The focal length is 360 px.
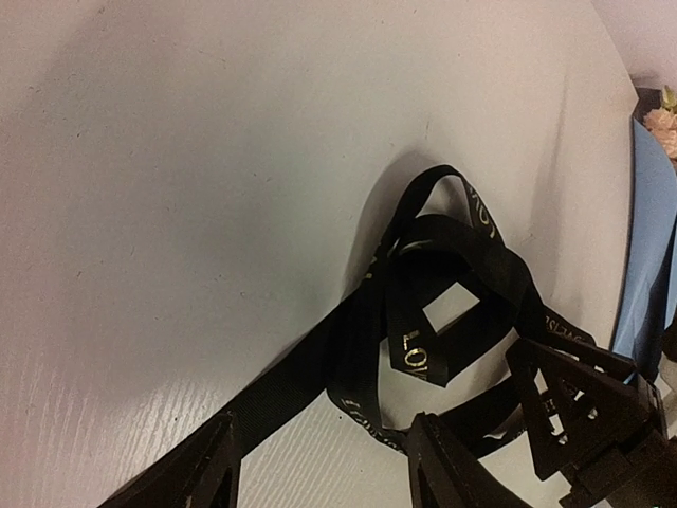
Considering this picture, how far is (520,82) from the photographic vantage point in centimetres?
20.3

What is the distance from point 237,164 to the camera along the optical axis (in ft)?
0.410

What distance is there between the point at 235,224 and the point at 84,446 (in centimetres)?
10.7

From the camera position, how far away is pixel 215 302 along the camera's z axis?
125mm

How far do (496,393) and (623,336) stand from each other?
0.869 feet

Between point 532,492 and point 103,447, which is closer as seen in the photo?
point 103,447

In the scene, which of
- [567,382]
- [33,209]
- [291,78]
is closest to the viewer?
[33,209]

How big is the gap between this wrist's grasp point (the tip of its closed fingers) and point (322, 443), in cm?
6.9

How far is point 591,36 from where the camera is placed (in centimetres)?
27.6

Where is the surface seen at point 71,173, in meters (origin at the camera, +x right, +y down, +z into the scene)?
(-0.087, -0.025, 0.098)

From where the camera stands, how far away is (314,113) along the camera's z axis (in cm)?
13.7

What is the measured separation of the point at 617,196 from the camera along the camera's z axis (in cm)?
30.0

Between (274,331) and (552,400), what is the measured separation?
0.155 meters

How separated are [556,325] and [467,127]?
0.164 metres

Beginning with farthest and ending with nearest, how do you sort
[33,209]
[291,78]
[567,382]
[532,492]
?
1. [532,492]
2. [567,382]
3. [291,78]
4. [33,209]

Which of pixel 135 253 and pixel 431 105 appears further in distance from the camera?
pixel 431 105

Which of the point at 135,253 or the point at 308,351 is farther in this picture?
the point at 308,351

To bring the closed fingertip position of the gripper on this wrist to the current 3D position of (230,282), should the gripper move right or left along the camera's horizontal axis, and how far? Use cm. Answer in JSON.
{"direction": "left", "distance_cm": 3.6}

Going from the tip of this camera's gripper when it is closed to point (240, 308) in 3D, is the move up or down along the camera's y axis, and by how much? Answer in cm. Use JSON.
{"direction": "up", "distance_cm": 2.9}

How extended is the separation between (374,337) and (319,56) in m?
0.116

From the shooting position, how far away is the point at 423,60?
6.36 inches

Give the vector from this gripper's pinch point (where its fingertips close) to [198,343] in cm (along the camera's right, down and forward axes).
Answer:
(-4.8, -1.7, 2.9)

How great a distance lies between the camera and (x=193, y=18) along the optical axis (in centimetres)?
11.1

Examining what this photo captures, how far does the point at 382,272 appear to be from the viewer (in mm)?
140

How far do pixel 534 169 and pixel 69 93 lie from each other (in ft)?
0.842

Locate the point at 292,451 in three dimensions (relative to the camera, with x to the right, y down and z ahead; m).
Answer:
(-0.017, 0.091, 0.143)

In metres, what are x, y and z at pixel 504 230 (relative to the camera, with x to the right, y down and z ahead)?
(0.104, -0.010, 0.197)
